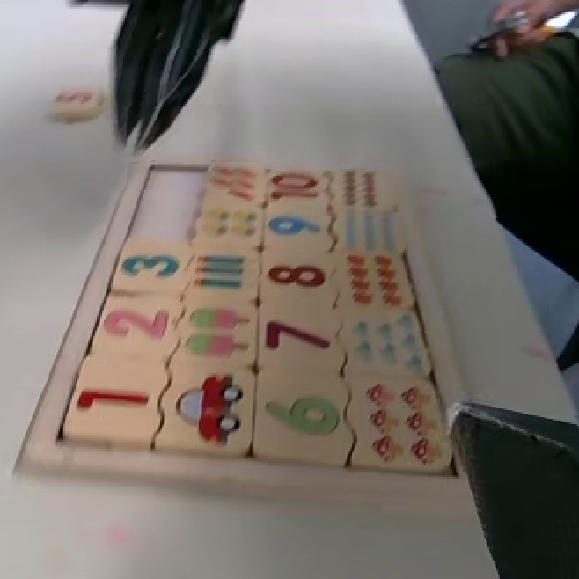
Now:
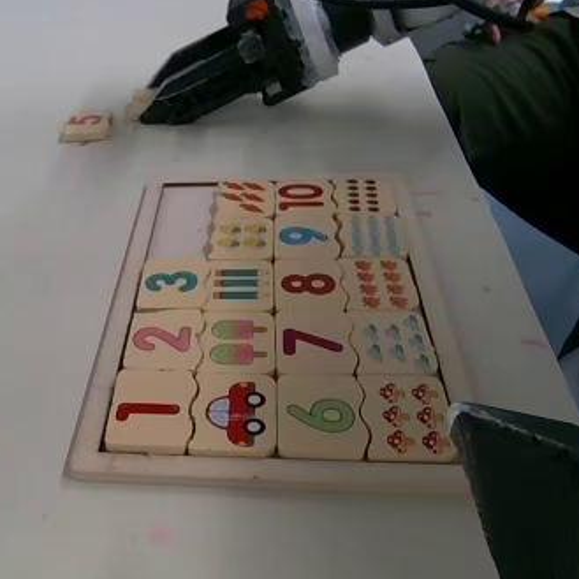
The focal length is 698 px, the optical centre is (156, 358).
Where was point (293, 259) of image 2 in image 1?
[281, 249]
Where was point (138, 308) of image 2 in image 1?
[112, 291]
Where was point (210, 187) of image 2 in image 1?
[199, 172]
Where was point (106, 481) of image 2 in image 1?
[62, 474]
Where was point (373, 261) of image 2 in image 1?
[367, 256]
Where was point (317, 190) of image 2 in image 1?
[312, 181]
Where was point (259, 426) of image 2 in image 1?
[234, 423]
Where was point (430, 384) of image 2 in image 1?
[421, 388]
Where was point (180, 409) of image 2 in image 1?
[149, 400]
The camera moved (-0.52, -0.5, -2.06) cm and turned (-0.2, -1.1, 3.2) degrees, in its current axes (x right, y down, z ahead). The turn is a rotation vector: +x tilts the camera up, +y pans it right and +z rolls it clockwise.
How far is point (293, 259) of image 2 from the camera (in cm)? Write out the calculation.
In image 1: (281, 249)
Lens distortion: small
Corrected for the turn = (281, 249) rotated by (0.2, 1.1, -3.2) degrees = (289, 239)
Disparity in y = 239 − 259 = -20 px
Pixels from centre = 239 − 358 = -119 px
Depth = (focal length × move down − pixels from centre × move ahead) / disparity = (698 × (-0.5) − (-119) × (-2.06)) / (-20) = (-349 − 245.14) / (-20) = -594.14 / (-20) = 29.7 cm
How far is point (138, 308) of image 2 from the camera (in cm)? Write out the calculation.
In image 1: (112, 291)
Lens distortion: small
Corrected for the turn = (112, 291) rotated by (0.2, 1.1, -3.2) degrees = (122, 291)
Disparity in y = 291 − 308 = -17 px
Pixels from centre = 291 − 358 = -67 px
Depth = (focal length × move down − pixels from centre × move ahead) / disparity = (698 × (-0.5) − (-67) × (-2.06)) / (-17) = (-349 − 138.02) / (-17) = -487.02 / (-17) = 28.6 cm
